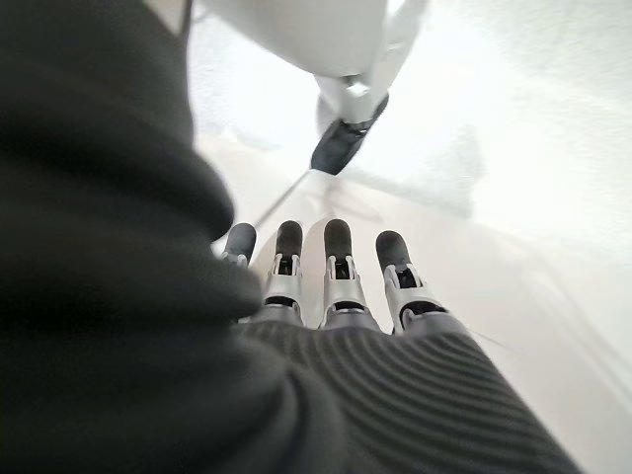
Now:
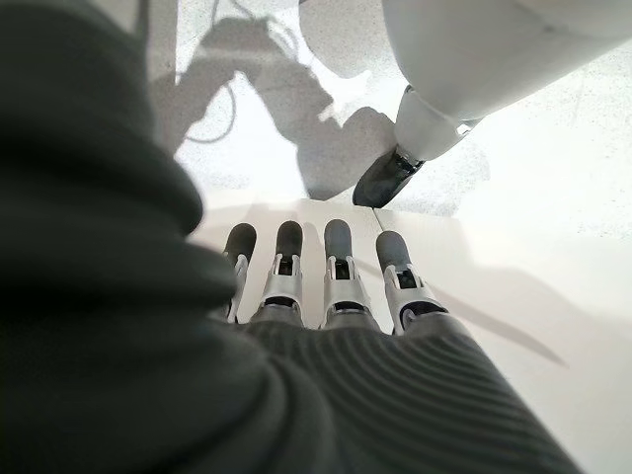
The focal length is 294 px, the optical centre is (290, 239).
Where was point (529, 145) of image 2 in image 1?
[474, 137]
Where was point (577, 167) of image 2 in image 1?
[513, 167]
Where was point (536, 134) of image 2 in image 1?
[484, 127]
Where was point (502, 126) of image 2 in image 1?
[454, 112]
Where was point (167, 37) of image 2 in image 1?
out of view
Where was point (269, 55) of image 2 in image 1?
out of view
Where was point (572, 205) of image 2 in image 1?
[498, 204]
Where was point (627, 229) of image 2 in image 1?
[544, 236]
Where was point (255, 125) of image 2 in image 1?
[216, 60]
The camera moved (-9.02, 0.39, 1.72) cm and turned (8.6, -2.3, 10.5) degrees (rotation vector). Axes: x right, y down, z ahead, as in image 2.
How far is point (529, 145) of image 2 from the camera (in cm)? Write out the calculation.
Match in image 1: (474, 137)
Lens distortion: small
Corrected for the turn = (474, 137) rotated by (-8.6, 2.3, -10.5) degrees = (464, 151)
Shift in x = 464 − 529 = -65 px
Pixels from centre = 464 − 290 = 174 px
Depth = (focal length × move right − pixels from centre × move ahead) / shift = (294 × (-9.02) − 174 × 1.72) / (-65) = (-2651.88 − 299.28) / (-65) = -2951.16 / (-65) = 45.4 cm
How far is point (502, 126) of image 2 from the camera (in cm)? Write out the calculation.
Match in image 1: (454, 112)
Lens distortion: small
Corrected for the turn = (454, 112) rotated by (-8.6, 2.3, -10.5) degrees = (438, 132)
Shift in x = 438 − 502 = -64 px
Pixels from centre = 438 − 290 = 148 px
Depth = (focal length × move right − pixels from centre × move ahead) / shift = (294 × (-9.02) − 148 × 1.72) / (-64) = (-2651.88 − 254.56) / (-64) = -2906.44 / (-64) = 45.4 cm
